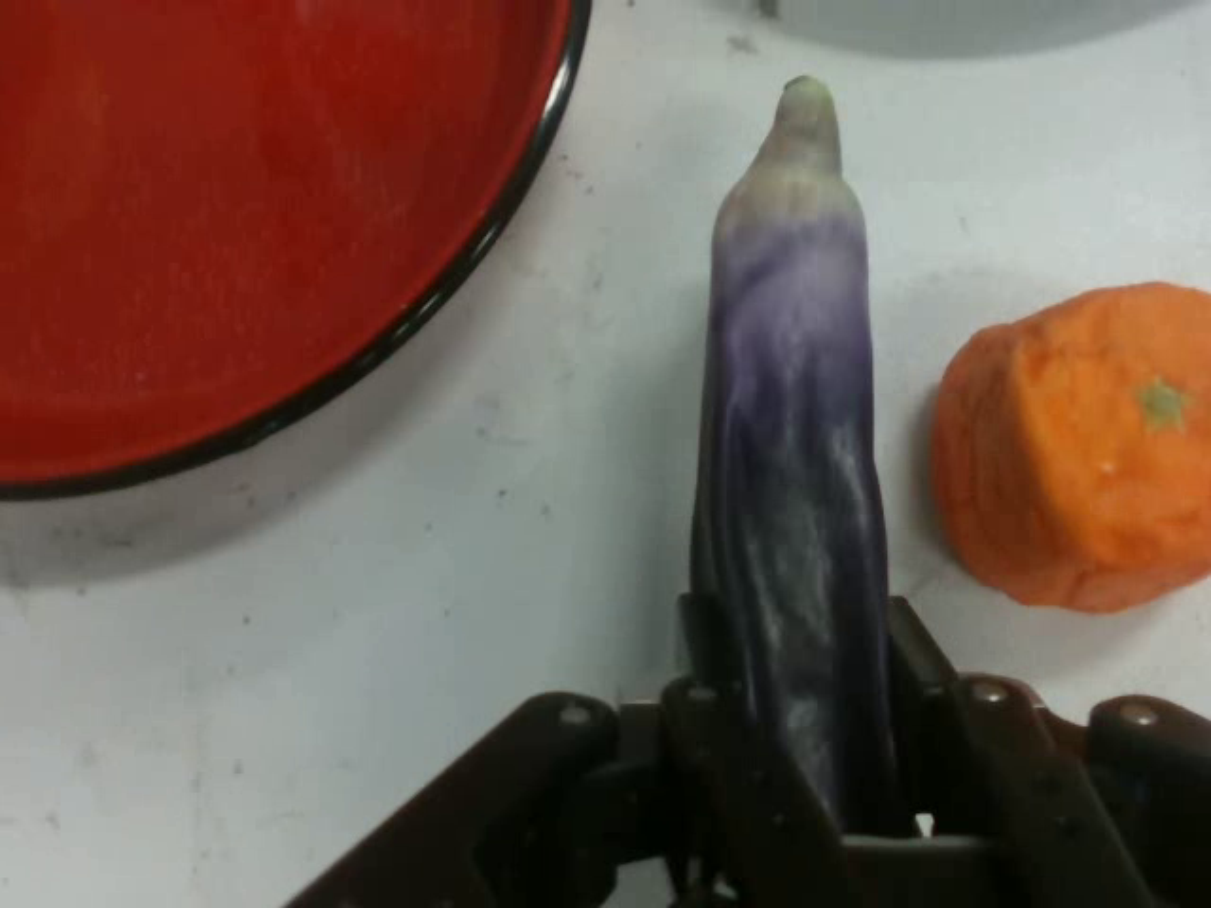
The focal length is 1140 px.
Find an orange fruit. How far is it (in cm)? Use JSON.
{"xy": [1077, 443], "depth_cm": 19.9}
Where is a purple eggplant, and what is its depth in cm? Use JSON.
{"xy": [795, 471], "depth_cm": 16.8}
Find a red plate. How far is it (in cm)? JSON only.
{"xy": [229, 209], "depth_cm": 28.1}
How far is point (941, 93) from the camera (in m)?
0.27
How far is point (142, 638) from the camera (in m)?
0.27
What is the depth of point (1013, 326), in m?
0.21
